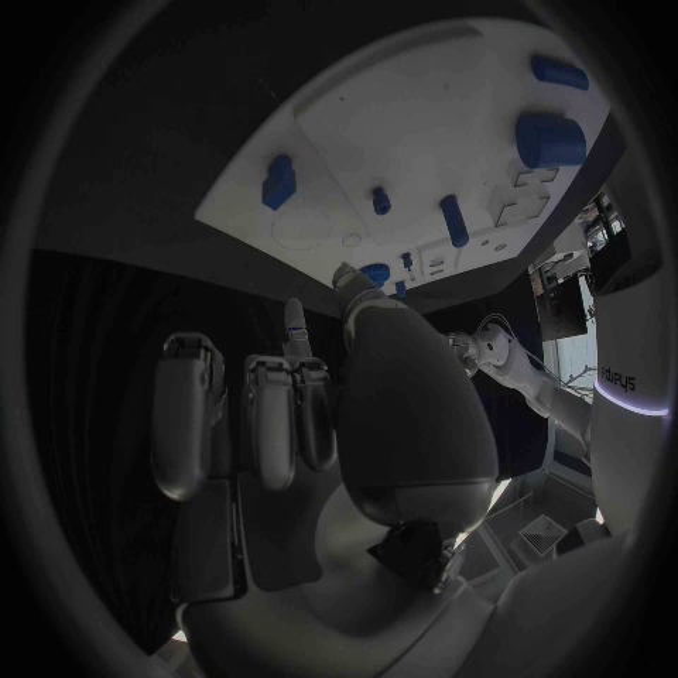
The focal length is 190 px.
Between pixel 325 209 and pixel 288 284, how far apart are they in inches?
6.19

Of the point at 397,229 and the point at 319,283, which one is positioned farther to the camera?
the point at 319,283

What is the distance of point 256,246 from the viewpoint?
18.9cm

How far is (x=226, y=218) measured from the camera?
0.141m

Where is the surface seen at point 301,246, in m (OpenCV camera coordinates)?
(-0.039, -0.086, 0.209)

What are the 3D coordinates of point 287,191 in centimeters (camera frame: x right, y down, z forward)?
(-3.0, -7.5, 10.4)

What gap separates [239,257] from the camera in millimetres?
207

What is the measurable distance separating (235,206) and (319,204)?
0.074 m

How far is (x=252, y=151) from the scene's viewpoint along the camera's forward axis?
0.095 meters

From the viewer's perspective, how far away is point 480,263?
0.305 metres

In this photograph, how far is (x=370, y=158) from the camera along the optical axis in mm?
103

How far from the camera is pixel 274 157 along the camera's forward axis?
4.10 inches

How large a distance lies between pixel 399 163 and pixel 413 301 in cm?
47.5

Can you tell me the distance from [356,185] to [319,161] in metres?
0.031

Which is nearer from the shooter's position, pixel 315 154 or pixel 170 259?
pixel 315 154

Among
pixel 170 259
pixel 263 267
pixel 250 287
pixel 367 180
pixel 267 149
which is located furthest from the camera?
pixel 250 287

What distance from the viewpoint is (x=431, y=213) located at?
0.517 ft

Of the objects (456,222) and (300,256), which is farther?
(300,256)

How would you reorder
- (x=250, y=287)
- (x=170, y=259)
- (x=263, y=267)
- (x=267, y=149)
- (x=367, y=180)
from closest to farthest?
(x=267, y=149)
(x=367, y=180)
(x=170, y=259)
(x=263, y=267)
(x=250, y=287)

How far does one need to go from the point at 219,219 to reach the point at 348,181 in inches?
4.54

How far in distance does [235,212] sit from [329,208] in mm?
86

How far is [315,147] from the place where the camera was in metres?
0.091

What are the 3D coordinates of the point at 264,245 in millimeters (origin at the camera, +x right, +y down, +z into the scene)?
(-77, -83, 192)
